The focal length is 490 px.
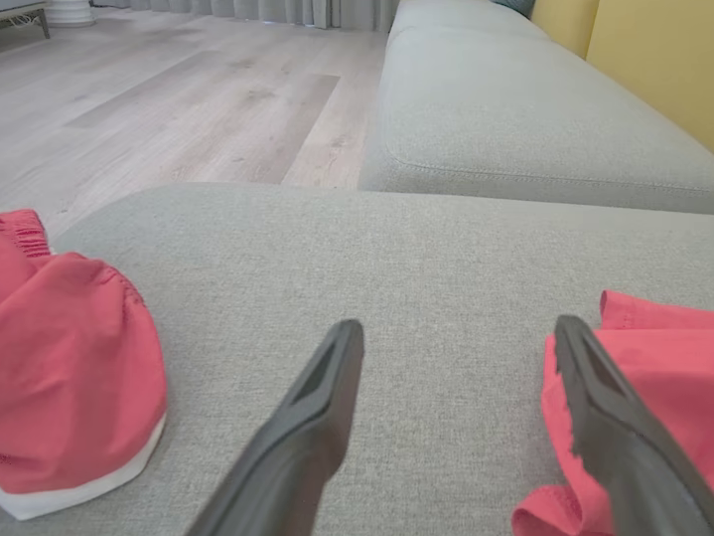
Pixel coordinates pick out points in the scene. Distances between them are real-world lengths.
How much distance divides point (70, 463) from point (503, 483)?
0.175 meters

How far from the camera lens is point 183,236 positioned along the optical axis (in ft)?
1.313

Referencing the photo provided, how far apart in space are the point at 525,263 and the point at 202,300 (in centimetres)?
22.1

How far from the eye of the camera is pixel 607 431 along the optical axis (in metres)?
0.070

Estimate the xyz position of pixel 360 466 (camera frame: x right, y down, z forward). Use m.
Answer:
(0.002, 0.089, 0.218)

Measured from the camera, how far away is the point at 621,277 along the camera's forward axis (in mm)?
326

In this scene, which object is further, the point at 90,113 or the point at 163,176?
the point at 90,113

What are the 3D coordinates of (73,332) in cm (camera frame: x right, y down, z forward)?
(-11.5, 2.7, 22.2)

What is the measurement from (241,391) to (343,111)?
180.7 centimetres

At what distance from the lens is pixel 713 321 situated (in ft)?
0.796

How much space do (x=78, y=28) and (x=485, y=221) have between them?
3.332 m

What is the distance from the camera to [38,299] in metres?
0.219

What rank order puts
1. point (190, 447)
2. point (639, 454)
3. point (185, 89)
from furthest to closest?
point (185, 89)
point (190, 447)
point (639, 454)

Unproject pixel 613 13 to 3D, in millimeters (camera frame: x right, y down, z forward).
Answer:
(714, -724, 1274)

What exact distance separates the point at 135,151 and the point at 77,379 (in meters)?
1.455

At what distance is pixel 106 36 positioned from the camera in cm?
287.2

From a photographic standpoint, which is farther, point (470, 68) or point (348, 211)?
point (470, 68)

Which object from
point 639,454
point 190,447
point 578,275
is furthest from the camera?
point 578,275

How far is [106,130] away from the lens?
1.662 m

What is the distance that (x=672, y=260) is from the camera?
0.348 metres

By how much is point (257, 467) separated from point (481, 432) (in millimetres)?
179

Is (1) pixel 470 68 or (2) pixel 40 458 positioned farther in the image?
(1) pixel 470 68

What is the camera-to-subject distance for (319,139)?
5.457ft
